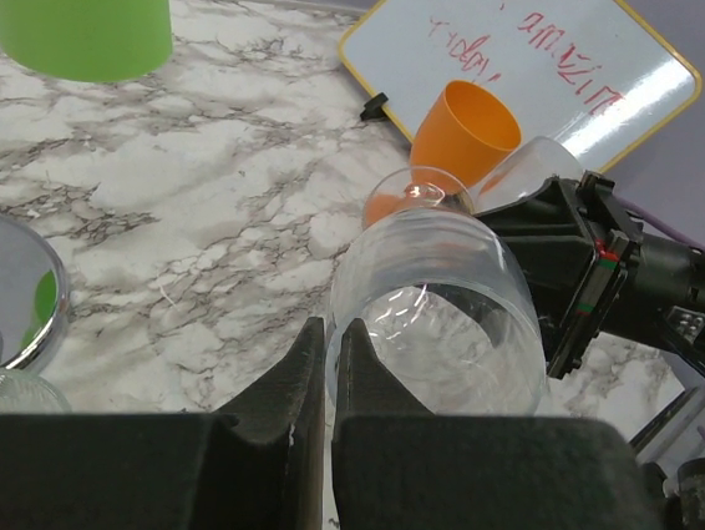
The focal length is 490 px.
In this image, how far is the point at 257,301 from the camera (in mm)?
425

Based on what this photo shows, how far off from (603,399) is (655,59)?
38.4 cm

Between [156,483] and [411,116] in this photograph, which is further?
[411,116]

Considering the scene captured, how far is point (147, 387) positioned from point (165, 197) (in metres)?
0.174

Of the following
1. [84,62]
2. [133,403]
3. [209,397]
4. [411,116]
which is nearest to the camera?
[84,62]

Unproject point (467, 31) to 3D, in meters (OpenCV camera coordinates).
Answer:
(0.141, -0.285, 0.593)

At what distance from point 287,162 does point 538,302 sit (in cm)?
35.7

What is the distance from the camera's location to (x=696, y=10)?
575 mm

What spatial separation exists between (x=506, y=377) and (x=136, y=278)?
31.9cm

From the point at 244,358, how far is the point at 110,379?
98mm

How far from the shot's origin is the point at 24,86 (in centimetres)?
43.8

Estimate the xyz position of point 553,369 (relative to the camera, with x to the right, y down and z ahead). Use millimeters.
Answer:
(100, 52, 239)

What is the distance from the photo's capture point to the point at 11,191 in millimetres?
382

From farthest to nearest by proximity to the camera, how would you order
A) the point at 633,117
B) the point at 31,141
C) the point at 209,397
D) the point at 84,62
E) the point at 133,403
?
the point at 633,117 > the point at 31,141 > the point at 209,397 > the point at 133,403 > the point at 84,62

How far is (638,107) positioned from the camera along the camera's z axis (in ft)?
1.743

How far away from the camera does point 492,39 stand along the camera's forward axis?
58.4cm

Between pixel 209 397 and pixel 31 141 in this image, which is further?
pixel 31 141

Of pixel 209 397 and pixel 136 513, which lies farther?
pixel 209 397

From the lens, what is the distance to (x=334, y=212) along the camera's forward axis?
519 millimetres

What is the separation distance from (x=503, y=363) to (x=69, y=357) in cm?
30.4

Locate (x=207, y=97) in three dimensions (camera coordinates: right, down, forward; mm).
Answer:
(-157, -180, 529)

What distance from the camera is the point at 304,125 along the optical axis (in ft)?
1.882

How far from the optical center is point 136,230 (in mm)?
411
